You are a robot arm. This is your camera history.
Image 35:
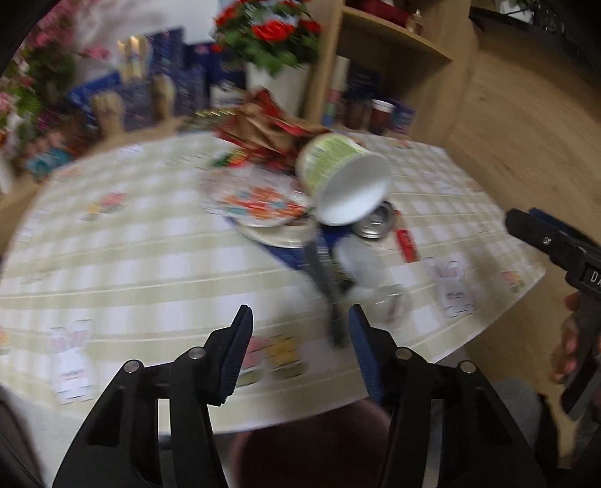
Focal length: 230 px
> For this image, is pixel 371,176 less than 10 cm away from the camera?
no
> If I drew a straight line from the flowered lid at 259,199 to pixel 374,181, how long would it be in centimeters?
around 11.2 cm
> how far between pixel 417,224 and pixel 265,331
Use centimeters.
around 28.4 cm
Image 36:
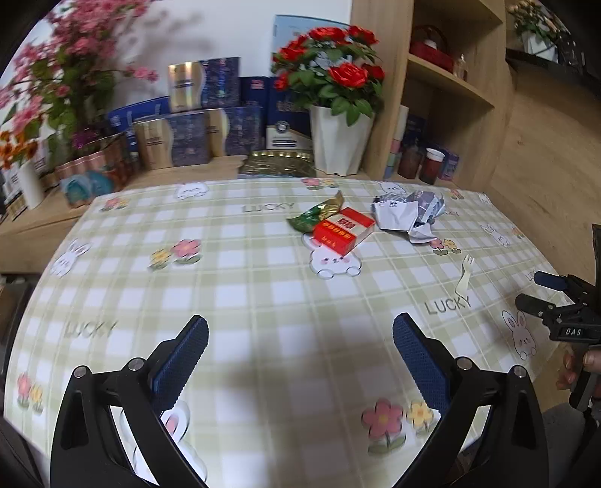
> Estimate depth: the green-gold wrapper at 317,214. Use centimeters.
around 34.9 cm
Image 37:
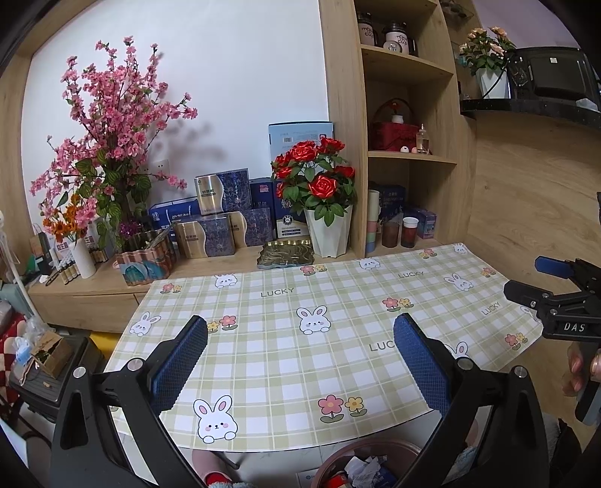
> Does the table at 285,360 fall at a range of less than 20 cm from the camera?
no
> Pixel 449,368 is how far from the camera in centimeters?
around 6.6 cm
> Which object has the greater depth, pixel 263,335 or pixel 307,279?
pixel 307,279
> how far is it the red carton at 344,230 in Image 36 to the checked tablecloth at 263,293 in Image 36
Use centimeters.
around 14.6 cm
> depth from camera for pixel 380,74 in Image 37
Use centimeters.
around 73.6 cm
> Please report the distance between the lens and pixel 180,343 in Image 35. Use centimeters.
around 17.8 cm
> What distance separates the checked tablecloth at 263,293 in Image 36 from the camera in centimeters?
around 25.9 cm
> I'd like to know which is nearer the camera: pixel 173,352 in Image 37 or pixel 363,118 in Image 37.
pixel 173,352 in Image 37
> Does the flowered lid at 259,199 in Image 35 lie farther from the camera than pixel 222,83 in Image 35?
no
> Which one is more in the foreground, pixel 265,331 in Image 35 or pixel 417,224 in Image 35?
pixel 265,331 in Image 35
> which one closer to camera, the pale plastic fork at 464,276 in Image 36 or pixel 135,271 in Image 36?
pixel 135,271 in Image 36
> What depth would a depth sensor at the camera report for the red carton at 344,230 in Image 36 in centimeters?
around 32.5 cm
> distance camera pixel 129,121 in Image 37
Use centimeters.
around 59.1 cm
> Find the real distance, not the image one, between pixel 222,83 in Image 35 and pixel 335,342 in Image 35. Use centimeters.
around 81.2 cm
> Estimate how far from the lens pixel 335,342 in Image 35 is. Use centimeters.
around 20.3 cm
